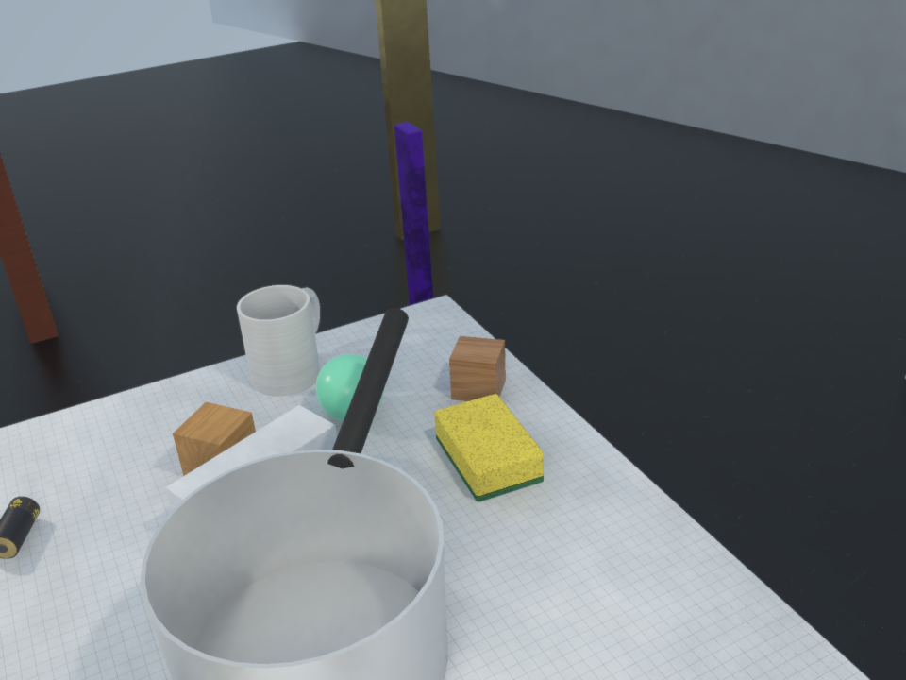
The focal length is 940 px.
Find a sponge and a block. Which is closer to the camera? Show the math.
Sponge: at (489, 447), depth ≈ 83.3 cm
Block: at (477, 368), depth ≈ 92.5 cm
Comparison: 83.3 < 92.5
Closer: sponge
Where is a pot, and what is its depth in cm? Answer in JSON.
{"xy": [305, 562], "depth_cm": 76.3}
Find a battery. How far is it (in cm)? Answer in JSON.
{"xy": [16, 525], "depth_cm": 79.2}
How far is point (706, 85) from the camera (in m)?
3.63
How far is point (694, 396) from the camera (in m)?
2.21
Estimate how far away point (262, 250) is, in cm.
298.5
